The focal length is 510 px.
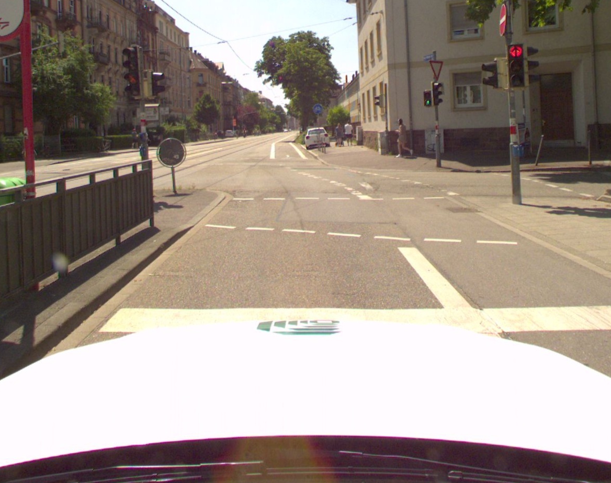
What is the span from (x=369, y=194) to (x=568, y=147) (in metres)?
12.7

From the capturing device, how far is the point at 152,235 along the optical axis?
7013mm

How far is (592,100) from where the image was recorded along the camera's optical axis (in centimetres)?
1945

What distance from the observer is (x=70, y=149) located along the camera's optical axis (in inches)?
1519

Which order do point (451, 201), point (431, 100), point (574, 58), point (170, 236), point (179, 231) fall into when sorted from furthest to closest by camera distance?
point (574, 58)
point (431, 100)
point (451, 201)
point (179, 231)
point (170, 236)

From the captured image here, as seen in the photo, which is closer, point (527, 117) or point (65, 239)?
point (65, 239)

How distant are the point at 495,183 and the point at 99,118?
32168 millimetres

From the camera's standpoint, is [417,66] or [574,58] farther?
[417,66]

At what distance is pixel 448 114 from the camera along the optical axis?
21871 mm

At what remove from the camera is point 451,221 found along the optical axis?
28.1 ft

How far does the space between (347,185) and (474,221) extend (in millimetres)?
5252

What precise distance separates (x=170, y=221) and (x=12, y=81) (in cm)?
3581

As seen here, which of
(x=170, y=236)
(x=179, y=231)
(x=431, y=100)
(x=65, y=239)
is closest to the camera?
(x=65, y=239)

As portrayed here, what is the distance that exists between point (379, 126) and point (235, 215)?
61.0 ft

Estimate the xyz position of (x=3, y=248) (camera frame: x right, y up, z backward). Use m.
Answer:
(-2.38, -0.05, -4.03)

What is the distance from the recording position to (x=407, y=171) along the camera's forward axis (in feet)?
58.3

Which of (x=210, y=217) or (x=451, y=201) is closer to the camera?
(x=210, y=217)

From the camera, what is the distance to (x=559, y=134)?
68.8ft

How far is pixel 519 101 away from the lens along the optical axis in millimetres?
20652

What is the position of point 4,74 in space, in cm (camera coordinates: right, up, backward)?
(-2257, 1209, -3556)

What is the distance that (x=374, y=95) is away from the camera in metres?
27.7

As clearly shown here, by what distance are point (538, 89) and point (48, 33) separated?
40.0m

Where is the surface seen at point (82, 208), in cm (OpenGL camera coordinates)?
(-236, 35, -536)
